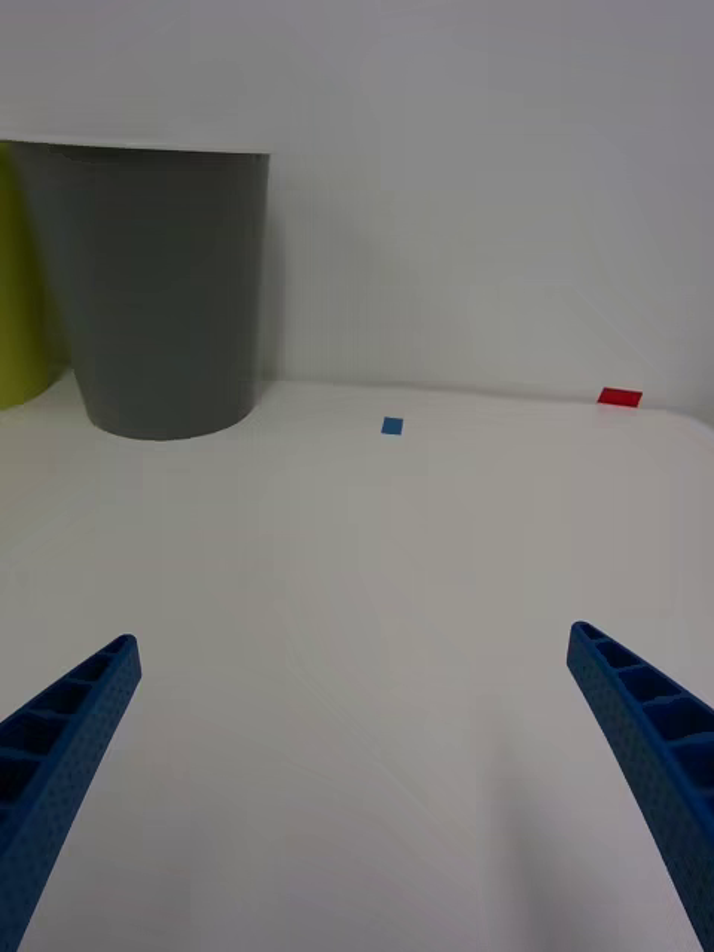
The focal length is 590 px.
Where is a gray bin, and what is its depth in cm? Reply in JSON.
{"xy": [155, 286], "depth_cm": 44.2}
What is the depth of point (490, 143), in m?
0.532
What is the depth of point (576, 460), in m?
0.524
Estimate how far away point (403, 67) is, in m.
0.509
